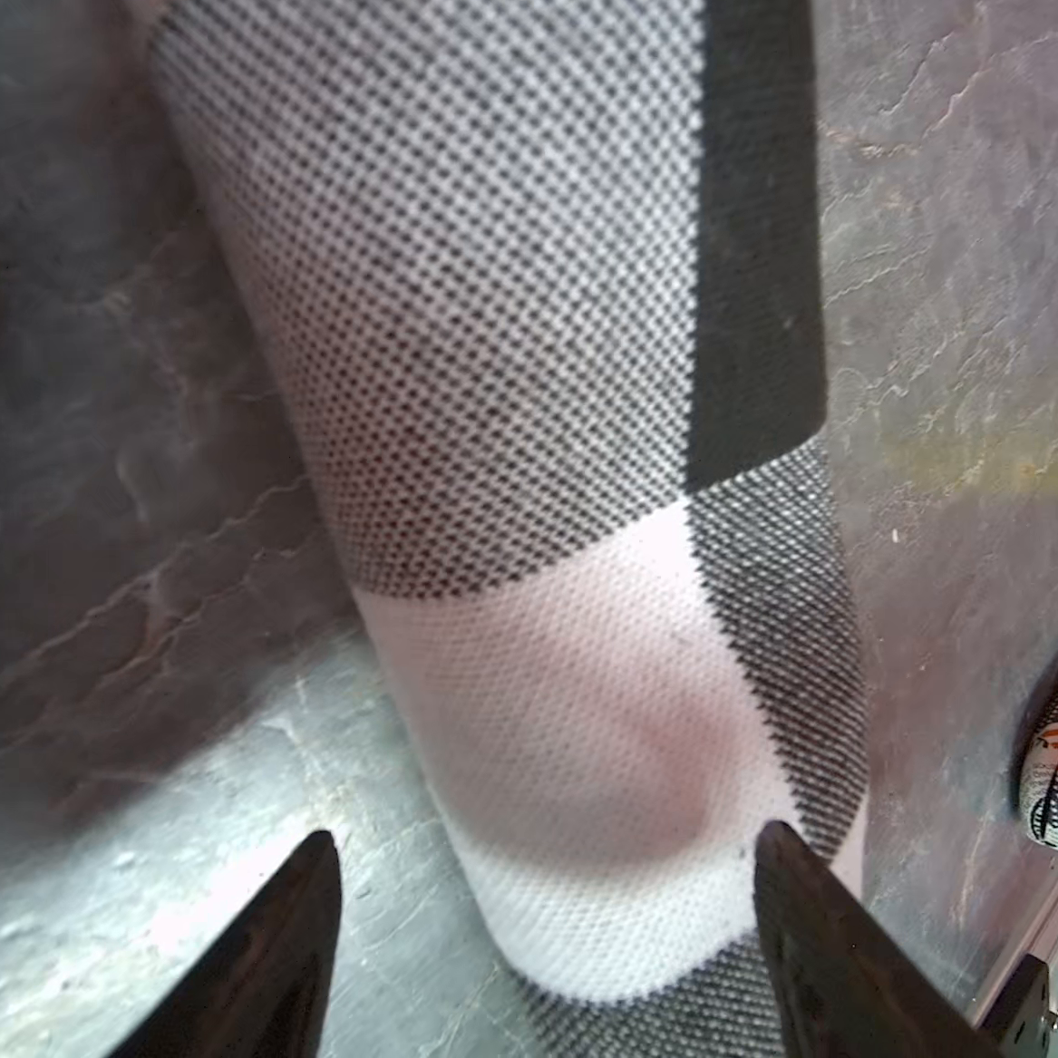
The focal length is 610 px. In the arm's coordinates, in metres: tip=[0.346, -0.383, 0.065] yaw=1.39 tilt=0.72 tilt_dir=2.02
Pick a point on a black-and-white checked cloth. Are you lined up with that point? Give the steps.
Black-and-white checked cloth: at (504, 164)
Where the gripper would land if lowered vertically: (421, 736)
Gap right in the image: about -0.014 m (measured in the arm's xy plane; from this camera angle, the point appears right of the landing spot)
Gap up in the image: about 0.089 m
Image right, in the arm's axes = (cos(yaw), sin(yaw)) = (cos(1.39), sin(1.39)) = (0.180, 0.984)
Image up, in the arm's axes = (-sin(yaw), cos(yaw)) = (-0.984, 0.180)
Move = gap right * image right + gap up * image up = -0.014 * (0.180, 0.984) + 0.089 * (-0.984, 0.180) = (-0.090, 0.002) m
Target = tip + move = (0.346, -0.383) + (-0.090, 0.002) = (0.256, -0.381) m
Length of the move = sqrt((-0.090)^2 + 0.002^2) = 0.090 m
Lined up (within 0.02 m)? 0.090 >= 0.02, so no
